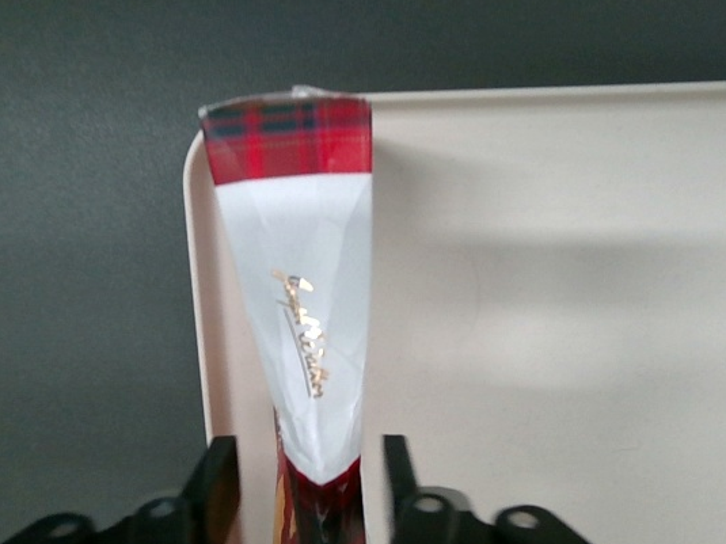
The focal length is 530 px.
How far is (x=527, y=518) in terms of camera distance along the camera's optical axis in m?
0.105

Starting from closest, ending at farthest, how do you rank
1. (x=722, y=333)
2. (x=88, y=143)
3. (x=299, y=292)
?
(x=299, y=292), (x=88, y=143), (x=722, y=333)

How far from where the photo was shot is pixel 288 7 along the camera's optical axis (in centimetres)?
21.3

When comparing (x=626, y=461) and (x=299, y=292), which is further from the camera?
(x=626, y=461)

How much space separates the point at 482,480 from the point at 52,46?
10.49 inches

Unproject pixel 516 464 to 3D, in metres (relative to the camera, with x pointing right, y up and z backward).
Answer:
(0.072, -0.090, -0.245)

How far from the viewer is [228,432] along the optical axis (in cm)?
23.8

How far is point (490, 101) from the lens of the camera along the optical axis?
219 millimetres

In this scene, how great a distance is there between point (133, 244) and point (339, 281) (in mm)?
137

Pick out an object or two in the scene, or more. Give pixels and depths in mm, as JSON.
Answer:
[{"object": "red cookie box", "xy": [299, 296], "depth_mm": 125}, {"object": "dark grey table", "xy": [41, 227], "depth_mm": 222}, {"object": "tray", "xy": [557, 365], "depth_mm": 239}]

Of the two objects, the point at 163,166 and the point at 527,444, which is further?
the point at 527,444

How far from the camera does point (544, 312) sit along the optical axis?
0.235 metres

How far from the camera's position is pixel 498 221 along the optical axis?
22.8 cm

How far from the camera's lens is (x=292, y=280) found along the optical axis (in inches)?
4.91

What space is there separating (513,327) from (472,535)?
0.136 meters

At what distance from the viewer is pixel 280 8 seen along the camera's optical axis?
21.3cm

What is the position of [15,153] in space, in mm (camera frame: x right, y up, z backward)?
(-147, 50, -217)

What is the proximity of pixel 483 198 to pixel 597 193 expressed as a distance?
49 mm
